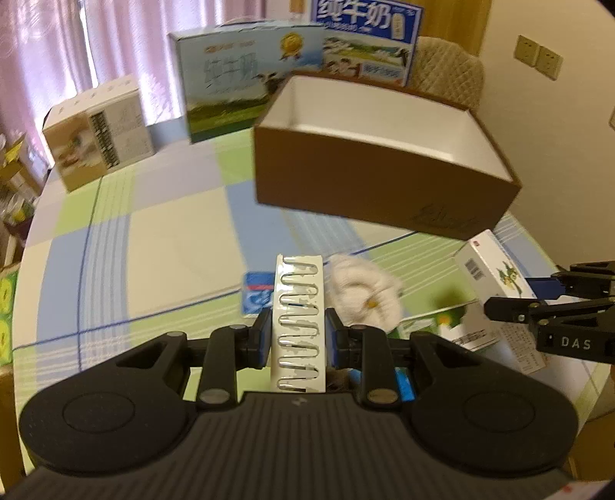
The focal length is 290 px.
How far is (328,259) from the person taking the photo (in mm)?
336

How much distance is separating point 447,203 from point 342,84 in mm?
291

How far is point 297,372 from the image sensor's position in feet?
0.422

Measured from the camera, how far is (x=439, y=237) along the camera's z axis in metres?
0.370

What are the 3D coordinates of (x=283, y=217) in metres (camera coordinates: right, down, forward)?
(-0.021, -0.035, 0.374)

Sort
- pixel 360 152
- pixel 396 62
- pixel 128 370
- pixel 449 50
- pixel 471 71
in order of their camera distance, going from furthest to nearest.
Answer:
pixel 471 71 > pixel 449 50 > pixel 396 62 > pixel 360 152 > pixel 128 370

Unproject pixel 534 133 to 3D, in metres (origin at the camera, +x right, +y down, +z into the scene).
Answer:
(0.751, -0.358, 0.634)

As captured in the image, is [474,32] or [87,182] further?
[474,32]

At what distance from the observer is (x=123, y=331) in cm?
25.6

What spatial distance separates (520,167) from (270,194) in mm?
887

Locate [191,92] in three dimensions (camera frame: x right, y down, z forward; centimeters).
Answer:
(-18.0, -25.2, 40.3)

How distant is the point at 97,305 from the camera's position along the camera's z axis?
269 millimetres

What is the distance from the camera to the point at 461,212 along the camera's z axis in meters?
0.330

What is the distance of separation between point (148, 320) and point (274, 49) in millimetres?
462

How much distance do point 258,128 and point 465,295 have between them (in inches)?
12.45

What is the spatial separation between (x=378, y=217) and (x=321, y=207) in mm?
77

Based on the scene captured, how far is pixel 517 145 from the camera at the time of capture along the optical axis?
0.714m

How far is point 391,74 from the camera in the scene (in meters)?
0.520

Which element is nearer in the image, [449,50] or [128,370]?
[128,370]

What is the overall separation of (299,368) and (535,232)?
3.345 feet

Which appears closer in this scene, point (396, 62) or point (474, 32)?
point (396, 62)

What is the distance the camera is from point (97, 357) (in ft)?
0.757

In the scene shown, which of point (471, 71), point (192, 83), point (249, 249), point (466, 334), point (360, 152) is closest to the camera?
point (466, 334)
